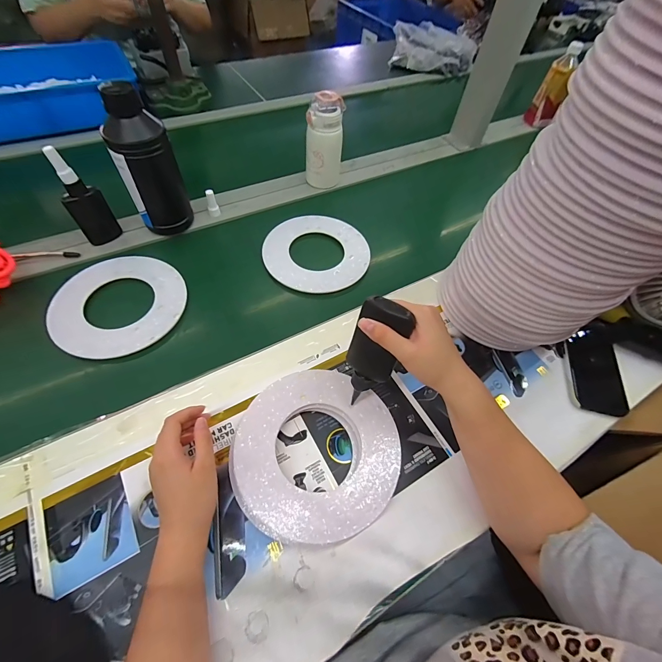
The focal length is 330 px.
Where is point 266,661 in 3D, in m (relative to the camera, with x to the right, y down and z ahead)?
(-0.062, 0.316, 0.314)

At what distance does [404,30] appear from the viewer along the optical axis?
108.5 centimetres

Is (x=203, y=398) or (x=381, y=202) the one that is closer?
(x=203, y=398)

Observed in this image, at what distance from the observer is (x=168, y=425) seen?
1.163ft

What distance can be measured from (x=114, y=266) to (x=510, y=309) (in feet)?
2.090

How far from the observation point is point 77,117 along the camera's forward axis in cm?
75.7

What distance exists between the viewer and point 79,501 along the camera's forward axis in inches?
14.50

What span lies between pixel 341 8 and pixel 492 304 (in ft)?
5.951

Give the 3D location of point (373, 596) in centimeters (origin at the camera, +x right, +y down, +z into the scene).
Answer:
(4.5, 28.0, 34.7)

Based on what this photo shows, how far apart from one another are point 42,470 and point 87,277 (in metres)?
0.297

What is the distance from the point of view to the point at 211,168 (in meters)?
1.086

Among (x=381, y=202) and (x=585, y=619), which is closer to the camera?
(x=585, y=619)

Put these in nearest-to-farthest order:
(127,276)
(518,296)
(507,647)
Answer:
(507,647) → (518,296) → (127,276)

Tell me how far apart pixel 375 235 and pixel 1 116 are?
93.8cm

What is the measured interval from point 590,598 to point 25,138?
1199mm

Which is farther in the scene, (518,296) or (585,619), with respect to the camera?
(518,296)

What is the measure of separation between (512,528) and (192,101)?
1090 mm

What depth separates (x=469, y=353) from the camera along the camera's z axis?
0.511m

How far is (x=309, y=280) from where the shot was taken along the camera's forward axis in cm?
56.6

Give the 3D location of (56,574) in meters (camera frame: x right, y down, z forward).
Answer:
(-0.280, 0.248, 0.334)

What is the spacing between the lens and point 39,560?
1.109 feet

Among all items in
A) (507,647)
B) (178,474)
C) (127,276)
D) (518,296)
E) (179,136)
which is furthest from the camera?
(179,136)

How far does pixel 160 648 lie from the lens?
0.932ft
